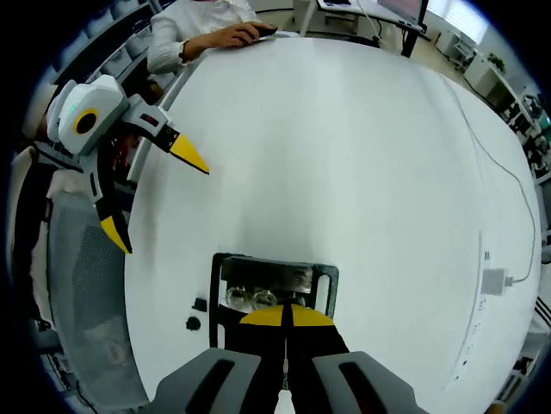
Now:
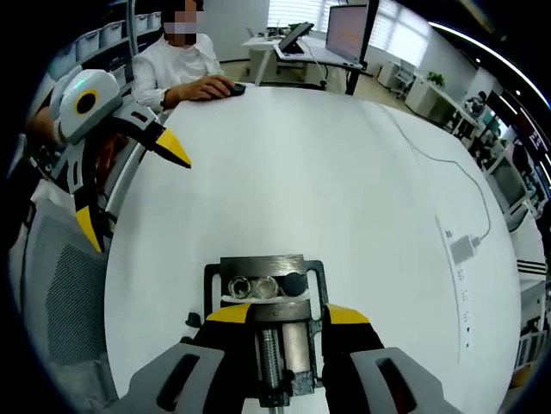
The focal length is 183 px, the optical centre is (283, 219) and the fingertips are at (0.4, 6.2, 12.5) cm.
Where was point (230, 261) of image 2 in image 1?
[235, 267]
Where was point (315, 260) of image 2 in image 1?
[331, 265]
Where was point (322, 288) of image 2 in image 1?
[331, 298]
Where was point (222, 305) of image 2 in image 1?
[220, 307]
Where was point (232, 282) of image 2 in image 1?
[231, 291]
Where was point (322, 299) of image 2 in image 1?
[328, 307]
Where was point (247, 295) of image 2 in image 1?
[242, 305]
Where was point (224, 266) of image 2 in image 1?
[227, 272]
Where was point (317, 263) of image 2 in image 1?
[332, 269]
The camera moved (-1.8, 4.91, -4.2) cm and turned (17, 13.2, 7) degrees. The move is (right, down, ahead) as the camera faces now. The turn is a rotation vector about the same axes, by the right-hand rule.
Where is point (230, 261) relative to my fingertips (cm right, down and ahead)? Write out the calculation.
Match in image 1: (235, 267)
Lens distortion: small
With the camera's turn undone = (235, 267) rotated by (-17, -13.2, -7) degrees = (186, 351)
Parallax in y = 351 − 261 = 90 px
Pixels from centre = 351 − 219 = 132 px
Depth = (focal length × move down − pixels from centre × move ahead) / parallax = (183 × 4.91 − 132 × (-4.2)) / 90 = (898.53 − (-554.4)) / 90 = 1452.93 / 90 = 16.1 cm
Right of the camera ≈ -5.0 cm
Down from the camera ≈ 3.9 cm
From the fingertips = (right, down, depth) − fingertips = (-5.0, 3.9, 16.1) − (0.4, 6.2, 12.5) = (-5.4, -2.3, 3.6) cm
Would the fingertips close on that exact spot? no
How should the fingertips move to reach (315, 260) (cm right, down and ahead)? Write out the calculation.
Match in image 1: (331, 265)
Lens distortion: small
With the camera's turn undone = (331, 265) rotated by (-17, -13.2, -7) degrees = (300, 322)
Parallax in y = 322 − 260 = 62 px
Pixels from centre = 322 − 219 = 103 px
Depth = (focal length × move down − pixels from centre × move ahead) / parallax = (183 × 4.91 − 103 × (-4.2)) / 62 = (898.53 − (-432.6)) / 62 = 1331.13 / 62 = 21.5 cm
Right of the camera = (x − centre x) × depth / focal length = (315 − 283) × 21.5 / 183 = 3.8 cm
Down from the camera = (y − centre y) × depth / focal length = (260 − 219) × 21.5 / 183 = 4.8 cm
From the fingertips = (right, down, depth) − fingertips = (3.8, 4.8, 21.5) − (0.4, 6.2, 12.5) = (3.4, -1.4, 9.0) cm
Would the fingertips close on that exact spot? no
